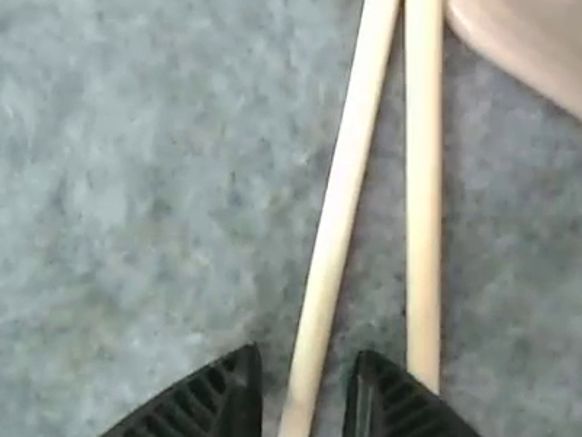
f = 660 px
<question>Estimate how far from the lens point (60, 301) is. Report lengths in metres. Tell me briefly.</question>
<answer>Depth: 0.142 m.</answer>
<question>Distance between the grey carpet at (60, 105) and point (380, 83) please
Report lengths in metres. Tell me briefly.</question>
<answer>0.064 m</answer>
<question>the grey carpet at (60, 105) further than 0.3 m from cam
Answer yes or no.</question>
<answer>no</answer>
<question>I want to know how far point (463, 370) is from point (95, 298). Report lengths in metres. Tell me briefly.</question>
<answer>About 0.078 m apart.</answer>
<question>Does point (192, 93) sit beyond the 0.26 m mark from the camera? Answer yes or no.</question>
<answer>no</answer>
